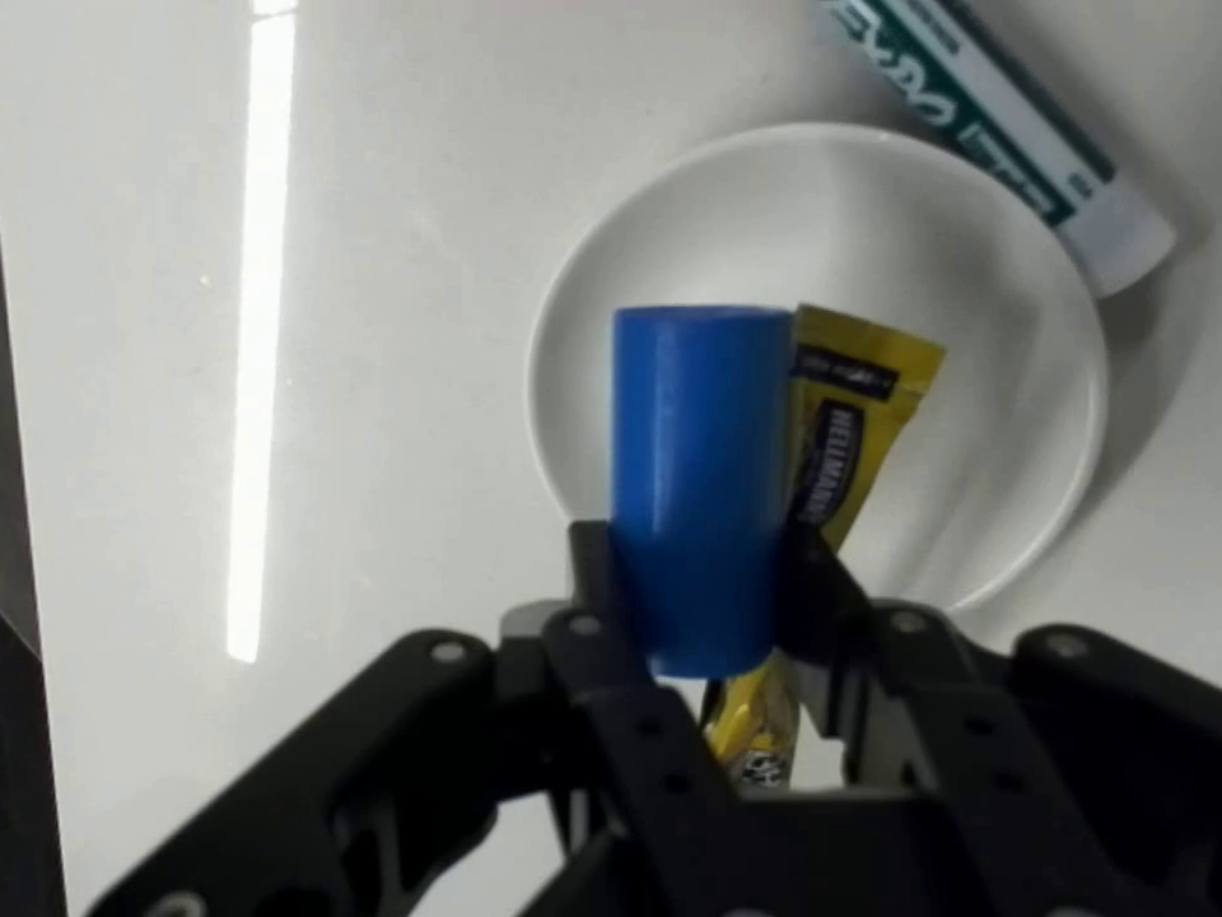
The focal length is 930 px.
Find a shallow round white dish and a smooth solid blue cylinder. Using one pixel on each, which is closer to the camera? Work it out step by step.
Shallow round white dish: at (825, 214), depth ≈ 19.3 cm
Smooth solid blue cylinder: at (702, 354), depth ≈ 14.7 cm
Compare the depths: 14.7 < 19.3
Closer: smooth solid blue cylinder
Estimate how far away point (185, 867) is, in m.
0.083
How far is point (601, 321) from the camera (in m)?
0.216
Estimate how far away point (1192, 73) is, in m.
0.171
